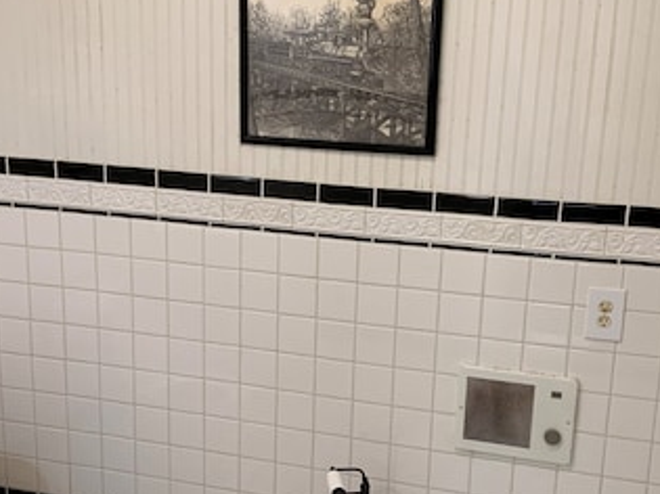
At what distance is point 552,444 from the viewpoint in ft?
9.23

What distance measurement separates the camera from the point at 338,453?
3.03 metres

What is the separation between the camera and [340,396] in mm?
2994

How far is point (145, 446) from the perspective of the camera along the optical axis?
10.6 ft

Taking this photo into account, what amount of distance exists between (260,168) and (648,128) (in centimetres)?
103

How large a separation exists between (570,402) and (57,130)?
1.66m

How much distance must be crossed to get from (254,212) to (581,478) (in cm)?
116

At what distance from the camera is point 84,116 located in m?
3.07

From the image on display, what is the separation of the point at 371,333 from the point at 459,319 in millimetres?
255

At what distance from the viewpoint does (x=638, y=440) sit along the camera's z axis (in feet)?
9.04

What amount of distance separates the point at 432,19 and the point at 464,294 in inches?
28.1

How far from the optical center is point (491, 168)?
2755mm

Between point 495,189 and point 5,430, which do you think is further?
point 5,430

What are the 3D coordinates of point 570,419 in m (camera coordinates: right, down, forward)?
(0.64, 0.46, 2.78)

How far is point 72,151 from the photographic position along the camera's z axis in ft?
10.2

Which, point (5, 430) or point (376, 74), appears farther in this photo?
point (5, 430)

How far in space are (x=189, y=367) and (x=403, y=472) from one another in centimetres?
71

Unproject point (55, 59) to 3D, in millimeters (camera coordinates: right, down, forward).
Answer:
(-787, -534, 3063)

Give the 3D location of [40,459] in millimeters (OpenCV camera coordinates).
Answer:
(-937, 687, 3348)

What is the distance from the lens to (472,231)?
9.16 feet
